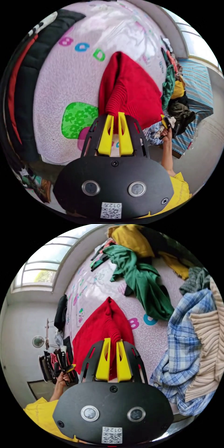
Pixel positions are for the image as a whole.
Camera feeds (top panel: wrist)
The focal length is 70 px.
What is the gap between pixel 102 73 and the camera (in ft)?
0.54

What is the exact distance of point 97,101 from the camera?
0.19 m

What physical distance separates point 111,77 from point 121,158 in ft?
0.62

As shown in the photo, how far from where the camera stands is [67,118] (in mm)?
139

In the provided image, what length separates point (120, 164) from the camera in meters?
0.05

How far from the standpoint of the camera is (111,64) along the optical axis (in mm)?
162

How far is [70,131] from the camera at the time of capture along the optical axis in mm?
151

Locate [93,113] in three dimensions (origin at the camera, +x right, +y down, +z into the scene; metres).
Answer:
(-0.057, -0.002, 0.188)

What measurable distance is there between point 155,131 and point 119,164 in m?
0.90

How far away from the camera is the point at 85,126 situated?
0.598 ft

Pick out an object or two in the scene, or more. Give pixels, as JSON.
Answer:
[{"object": "striped blue cloth", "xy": [198, 88]}, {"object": "pink bedspread", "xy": [58, 88]}]

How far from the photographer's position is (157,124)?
2.421ft

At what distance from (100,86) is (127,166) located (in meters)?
0.18

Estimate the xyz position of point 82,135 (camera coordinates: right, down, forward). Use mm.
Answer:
(-90, 64, 181)
